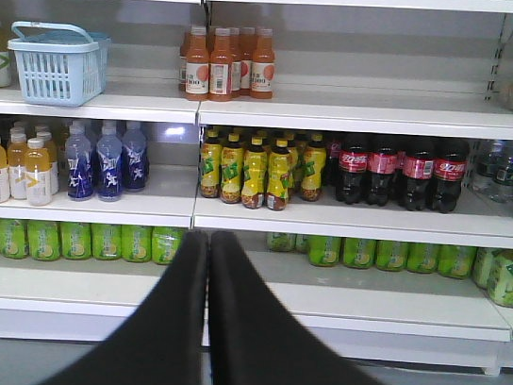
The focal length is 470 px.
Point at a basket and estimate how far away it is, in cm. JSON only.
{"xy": [56, 69], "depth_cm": 112.6}
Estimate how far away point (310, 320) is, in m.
1.297
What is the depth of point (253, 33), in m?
1.359
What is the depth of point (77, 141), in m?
1.301
